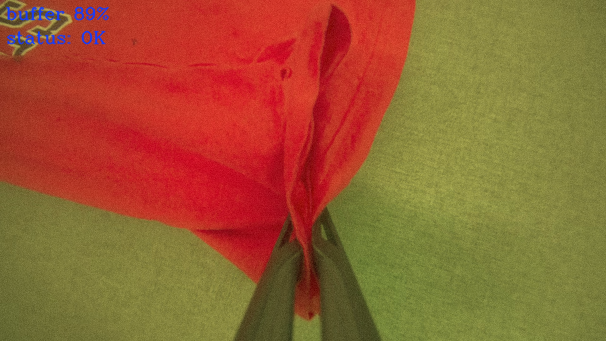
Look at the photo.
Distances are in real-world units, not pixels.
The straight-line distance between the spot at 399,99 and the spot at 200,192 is 5 in.
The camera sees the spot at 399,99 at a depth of 5 in.
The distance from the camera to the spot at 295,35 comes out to 5 in.
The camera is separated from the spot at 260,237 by 5 in.
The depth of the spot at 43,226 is 6 in.
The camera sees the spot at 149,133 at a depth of 5 in.
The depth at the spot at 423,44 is 5 in.
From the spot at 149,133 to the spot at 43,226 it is 4 in.
